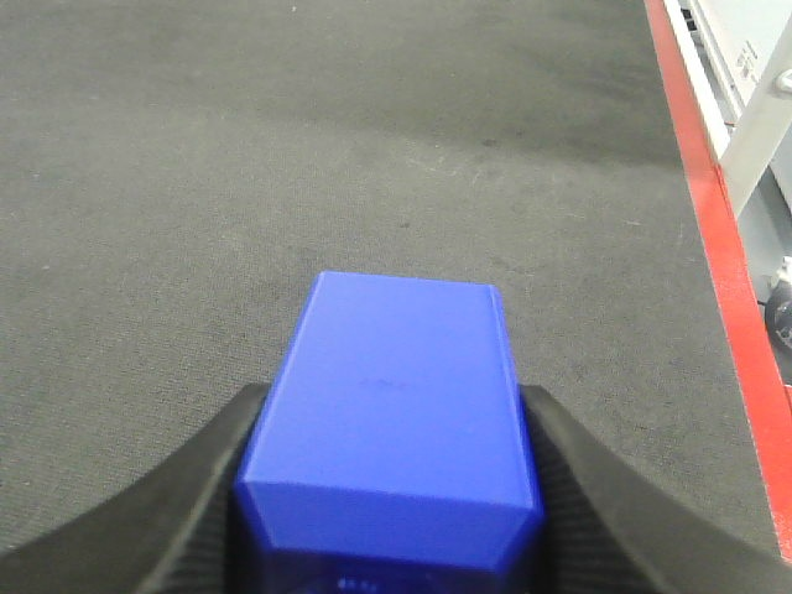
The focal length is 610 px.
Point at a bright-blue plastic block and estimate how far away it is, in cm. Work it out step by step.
Location: (389, 473)
Edges: (253, 433), (526, 433)
Apparent size = 526 − 253 = 273 px
Physical size ≈ 4.5 cm
Distance from the camera = focal length × physical size ÷ apparent size = 610 × 4.5 ÷ 273 = 10.1 cm
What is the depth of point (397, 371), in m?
0.12
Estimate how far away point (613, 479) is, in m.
0.09
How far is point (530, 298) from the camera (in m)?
0.43
